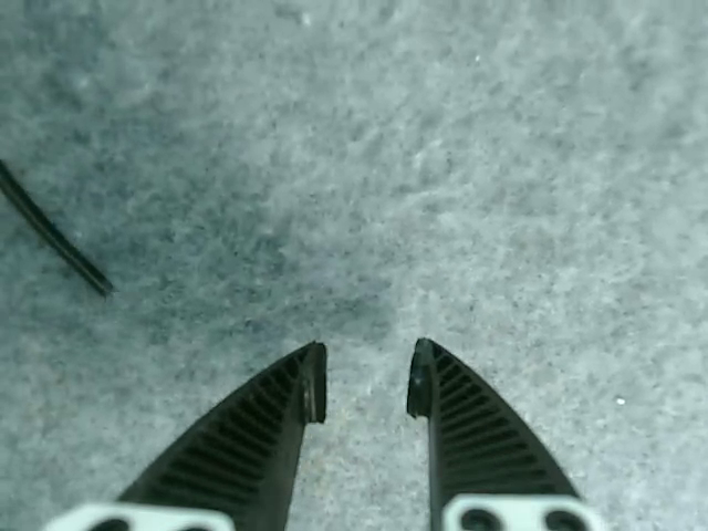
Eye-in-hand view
Camera distance of point (587, 283) (centimeters)? -> 13 cm.
Estimate, in the real 3D scene, the distance from point (44, 333) to point (137, 281). Use centimeters. -> 3 cm.
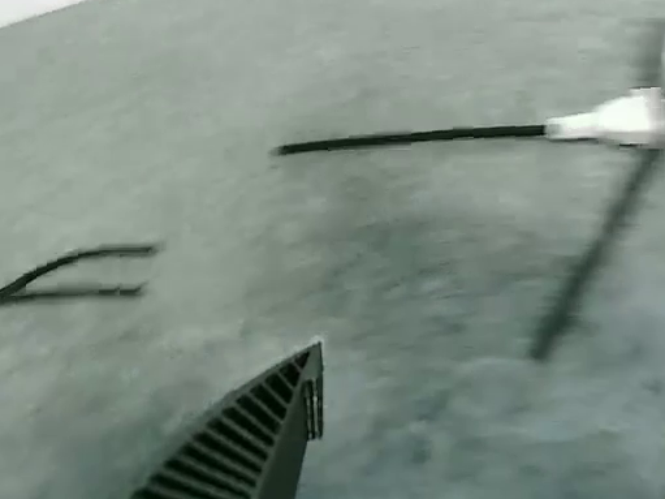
Camera distance of point (329, 56) (centimeters)? -> 32 cm.
Estimate, in the real 3D scene, the distance from point (638, 272) to point (167, 41). Use centimeters. -> 30 cm.
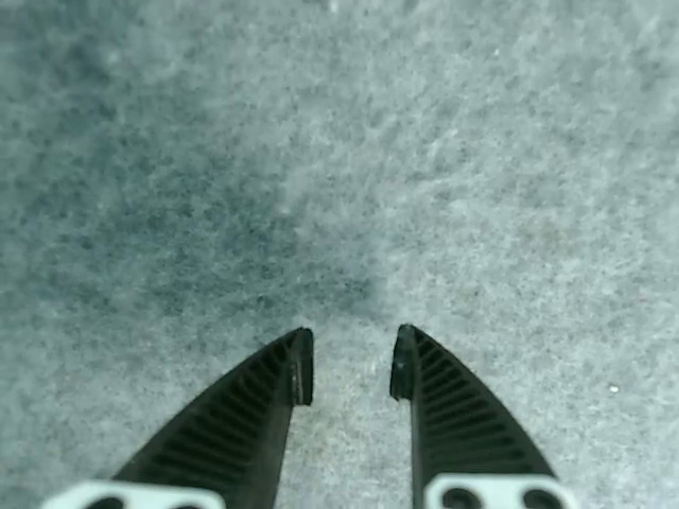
Camera distance of point (85, 405) (centimeters)? -> 14 cm.
Estimate, in the real 3D scene, the distance from point (99, 247) to point (661, 356). Use centimeters. -> 16 cm.
